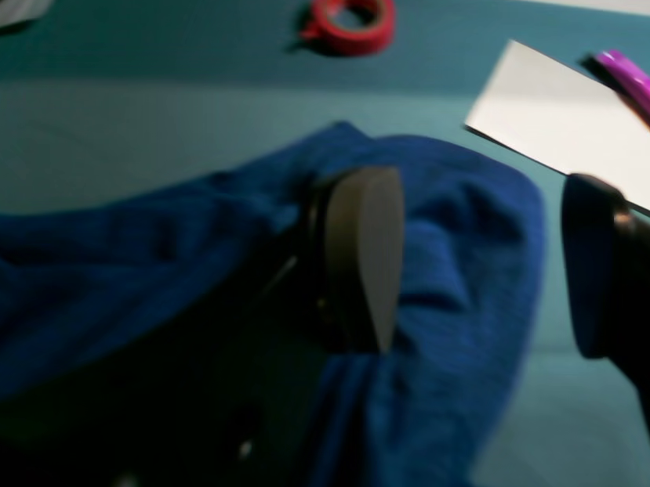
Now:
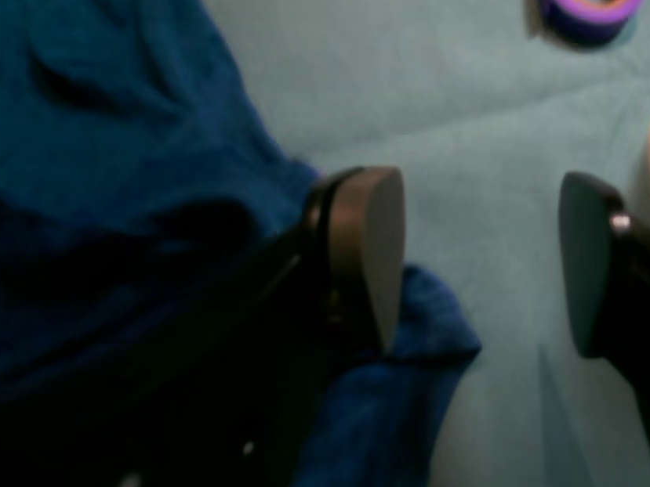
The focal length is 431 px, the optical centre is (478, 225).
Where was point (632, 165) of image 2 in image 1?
out of view
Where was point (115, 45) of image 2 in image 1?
[469, 230]
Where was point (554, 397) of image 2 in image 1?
out of view
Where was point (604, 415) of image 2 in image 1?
out of view
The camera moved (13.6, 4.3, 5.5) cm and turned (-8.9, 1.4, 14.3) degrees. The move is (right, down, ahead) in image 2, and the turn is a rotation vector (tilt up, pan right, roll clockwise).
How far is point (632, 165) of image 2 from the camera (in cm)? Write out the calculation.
Same point in image 1: out of view, so can't triangulate
Depth ≈ 19.5 cm
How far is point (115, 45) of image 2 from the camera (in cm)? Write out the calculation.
Same point in image 1: (469, 230)
Lens distortion: small
Without the rotation = (469, 230) rotated by (8.9, -1.4, -14.3) degrees = (452, 167)
Parallax in x = 452 − 115 = 337 px
Pixels from centre = 452 − 478 = -26 px
Depth = (focal length × move right − pixels from centre × move ahead) ÷ parallax = (431 × 13.6 − (-26) × 5.5) ÷ 337 = (5861.6 − (-143)) ÷ 337 = 6004.6 ÷ 337 = 17.8 cm
